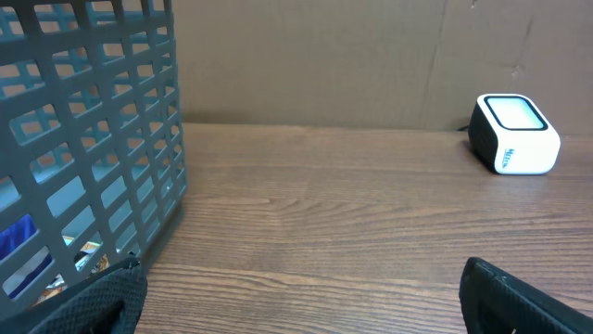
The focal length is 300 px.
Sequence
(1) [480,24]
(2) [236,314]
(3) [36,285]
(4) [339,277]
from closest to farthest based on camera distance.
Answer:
(3) [36,285], (2) [236,314], (4) [339,277], (1) [480,24]

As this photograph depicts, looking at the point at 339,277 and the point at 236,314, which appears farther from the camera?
the point at 339,277

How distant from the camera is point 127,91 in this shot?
21.9 centimetres

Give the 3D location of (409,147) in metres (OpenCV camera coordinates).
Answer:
(0.197, -0.035, 0.533)

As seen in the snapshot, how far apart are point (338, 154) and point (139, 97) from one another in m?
0.343

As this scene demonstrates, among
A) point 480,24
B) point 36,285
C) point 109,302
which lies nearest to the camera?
point 109,302

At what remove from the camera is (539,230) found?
34.9cm

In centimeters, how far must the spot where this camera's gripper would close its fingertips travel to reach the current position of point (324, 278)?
21.6

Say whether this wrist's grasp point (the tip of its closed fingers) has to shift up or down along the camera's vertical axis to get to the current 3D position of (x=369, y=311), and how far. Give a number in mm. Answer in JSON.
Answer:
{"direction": "down", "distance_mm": 93}

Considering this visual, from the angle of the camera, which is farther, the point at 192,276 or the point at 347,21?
the point at 347,21

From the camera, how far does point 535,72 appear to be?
52.9cm

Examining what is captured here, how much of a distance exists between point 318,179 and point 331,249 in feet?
0.460

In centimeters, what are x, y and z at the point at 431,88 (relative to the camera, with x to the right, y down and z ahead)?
(25.1, -14.9, 56.3)

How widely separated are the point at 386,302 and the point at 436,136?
39.3 centimetres

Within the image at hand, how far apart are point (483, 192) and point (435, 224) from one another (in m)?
0.110

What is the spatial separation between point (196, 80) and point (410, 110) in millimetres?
432

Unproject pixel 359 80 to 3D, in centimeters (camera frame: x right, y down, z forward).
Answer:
(11.6, -16.6, 57.1)

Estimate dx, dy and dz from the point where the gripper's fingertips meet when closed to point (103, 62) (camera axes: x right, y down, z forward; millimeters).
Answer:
(-125, -102, 97)

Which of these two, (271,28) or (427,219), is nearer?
(427,219)

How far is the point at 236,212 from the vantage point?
385mm

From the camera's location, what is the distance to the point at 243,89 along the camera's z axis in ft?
1.992

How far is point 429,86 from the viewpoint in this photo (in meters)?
0.562

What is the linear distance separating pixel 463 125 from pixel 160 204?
1.850 ft

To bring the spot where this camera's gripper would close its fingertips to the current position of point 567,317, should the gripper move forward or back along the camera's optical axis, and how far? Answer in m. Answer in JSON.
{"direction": "back", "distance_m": 0.035}

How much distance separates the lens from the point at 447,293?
27.9 cm

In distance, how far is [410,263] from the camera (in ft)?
1.021

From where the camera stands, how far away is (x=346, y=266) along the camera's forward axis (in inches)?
12.11
